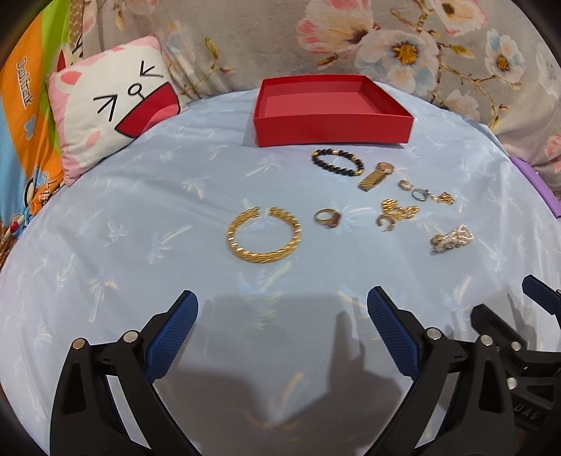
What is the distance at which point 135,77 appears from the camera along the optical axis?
326mm

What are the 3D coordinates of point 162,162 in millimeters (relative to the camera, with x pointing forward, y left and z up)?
(293, 187, 103)

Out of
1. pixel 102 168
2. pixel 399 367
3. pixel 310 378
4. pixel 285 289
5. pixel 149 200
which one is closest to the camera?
pixel 399 367

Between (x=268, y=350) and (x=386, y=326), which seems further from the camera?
(x=268, y=350)

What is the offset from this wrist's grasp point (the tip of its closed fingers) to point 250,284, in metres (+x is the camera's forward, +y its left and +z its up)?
(0.020, 0.021, -0.006)

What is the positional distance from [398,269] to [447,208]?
12.6cm

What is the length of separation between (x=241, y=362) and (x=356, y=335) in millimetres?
74

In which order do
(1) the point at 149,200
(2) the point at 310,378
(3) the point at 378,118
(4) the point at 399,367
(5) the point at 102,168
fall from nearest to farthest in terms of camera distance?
(4) the point at 399,367, (2) the point at 310,378, (1) the point at 149,200, (3) the point at 378,118, (5) the point at 102,168

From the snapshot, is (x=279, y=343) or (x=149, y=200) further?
(x=149, y=200)

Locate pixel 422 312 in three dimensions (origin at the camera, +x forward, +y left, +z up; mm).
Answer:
(124, -104, -62)

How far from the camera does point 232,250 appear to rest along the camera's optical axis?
6.78 inches

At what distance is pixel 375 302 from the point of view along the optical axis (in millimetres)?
101

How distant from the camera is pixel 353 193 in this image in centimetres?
22.0

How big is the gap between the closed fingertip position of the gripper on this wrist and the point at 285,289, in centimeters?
1.9

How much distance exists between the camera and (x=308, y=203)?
21.0 centimetres

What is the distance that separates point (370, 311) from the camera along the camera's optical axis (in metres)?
0.11

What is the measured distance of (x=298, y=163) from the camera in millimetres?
264

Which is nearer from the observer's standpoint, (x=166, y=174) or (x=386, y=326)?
(x=386, y=326)

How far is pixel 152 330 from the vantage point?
0.230 feet

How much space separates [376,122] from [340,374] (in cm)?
30.1

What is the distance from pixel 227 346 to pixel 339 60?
0.58m

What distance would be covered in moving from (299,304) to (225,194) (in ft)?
0.47

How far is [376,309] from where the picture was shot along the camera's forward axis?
0.10m

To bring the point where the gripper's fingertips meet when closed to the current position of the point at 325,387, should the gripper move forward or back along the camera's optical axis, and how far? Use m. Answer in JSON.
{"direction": "back", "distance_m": 0.032}

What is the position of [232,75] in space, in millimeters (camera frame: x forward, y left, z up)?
(458, 127, 403)

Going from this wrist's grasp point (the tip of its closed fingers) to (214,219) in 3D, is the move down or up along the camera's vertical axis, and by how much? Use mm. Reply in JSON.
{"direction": "up", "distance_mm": 43}
